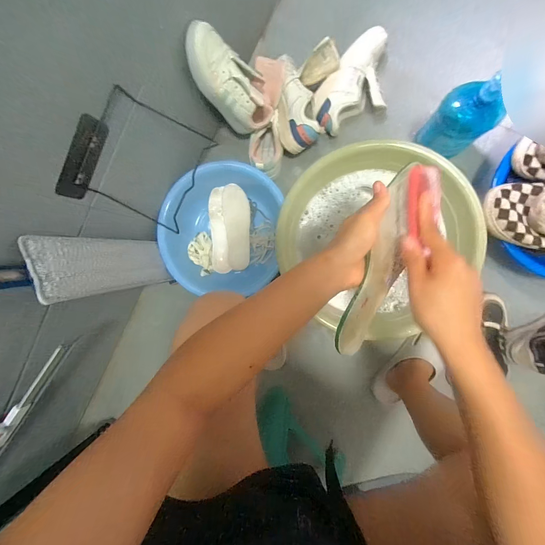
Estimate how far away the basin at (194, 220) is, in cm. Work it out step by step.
Endpoints: (219, 161), (219, 291)
Real size ≈ 34.6 cm
Size in the image = 291 - 161 = 130 px
Focal length ≈ 270 px
Distance = focal length · real size / size in the image = 270 · 34.6 / 130 = 71.9 cm
